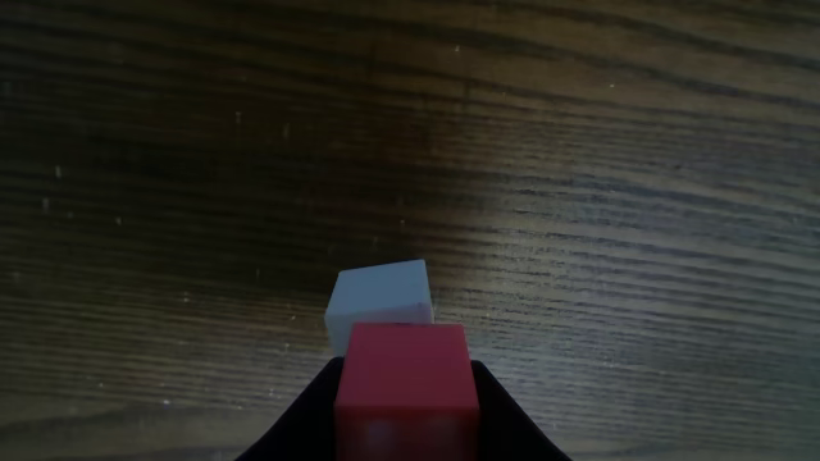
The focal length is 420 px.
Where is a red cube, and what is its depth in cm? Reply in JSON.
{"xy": [408, 372], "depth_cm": 8.2}
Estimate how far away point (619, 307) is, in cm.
12.9
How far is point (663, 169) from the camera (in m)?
0.12
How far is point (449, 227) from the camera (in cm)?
12.0
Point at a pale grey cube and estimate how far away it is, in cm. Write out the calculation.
Position in the image: (381, 297)
Edge pixels: (325, 315), (430, 299)
Size in pixels = √((430 − 325)² + (315 − 299)²) = 106 px
Actual size ≈ 2.7 cm
Depth = focal length × actual size ÷ size in pixels = 420 × 2.7 ÷ 106 = 10.7 cm
